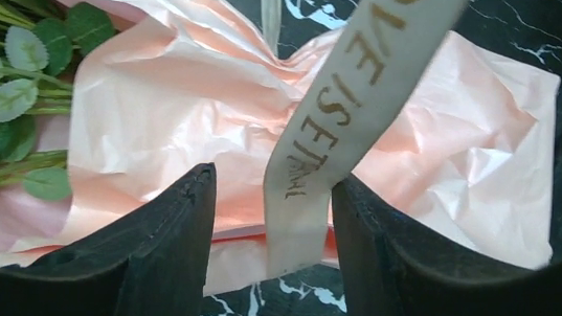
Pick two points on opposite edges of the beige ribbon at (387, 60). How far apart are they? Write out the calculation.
True size ~ 1.9 cm
Opposite edges: (342, 34), (419, 79)
Apparent size = sqrt((419 - 342)**2 + (79 - 34)**2) = 89 px
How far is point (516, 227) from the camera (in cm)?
24.7
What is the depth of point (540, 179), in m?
0.250
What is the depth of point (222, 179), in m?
0.217
